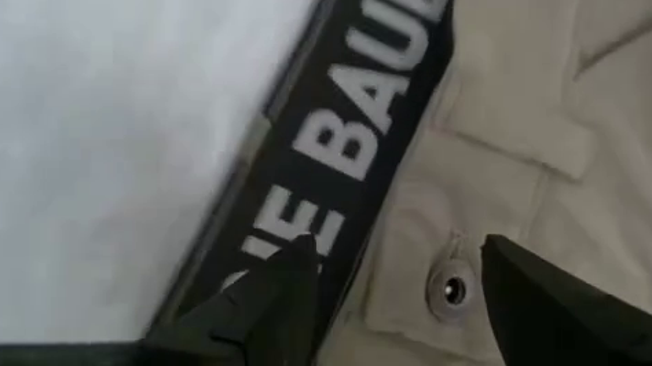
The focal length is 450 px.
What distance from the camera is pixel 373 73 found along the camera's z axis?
0.405ft

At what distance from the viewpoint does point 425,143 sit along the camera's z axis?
125 mm

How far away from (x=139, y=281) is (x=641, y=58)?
16.7 cm

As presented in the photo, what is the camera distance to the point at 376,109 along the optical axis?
0.405ft

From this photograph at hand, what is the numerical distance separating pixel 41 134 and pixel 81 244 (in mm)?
28

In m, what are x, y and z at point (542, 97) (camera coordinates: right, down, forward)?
(0.067, -0.026, 0.132)

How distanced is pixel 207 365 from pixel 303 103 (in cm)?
8.0

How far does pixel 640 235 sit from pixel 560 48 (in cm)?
6.7

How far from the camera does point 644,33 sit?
140mm

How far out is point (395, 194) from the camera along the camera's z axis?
0.405ft

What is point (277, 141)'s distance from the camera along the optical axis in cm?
12.0

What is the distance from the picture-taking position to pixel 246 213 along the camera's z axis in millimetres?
118

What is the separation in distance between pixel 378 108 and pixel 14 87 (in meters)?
0.089

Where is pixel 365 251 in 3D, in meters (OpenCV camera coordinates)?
(0.011, 0.019, 0.122)

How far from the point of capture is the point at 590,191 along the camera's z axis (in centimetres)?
13.6

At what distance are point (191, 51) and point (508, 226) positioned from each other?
10.0 cm

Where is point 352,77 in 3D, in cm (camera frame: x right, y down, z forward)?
(0.8, -2.9, 12.3)

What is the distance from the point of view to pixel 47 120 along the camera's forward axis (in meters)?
0.111
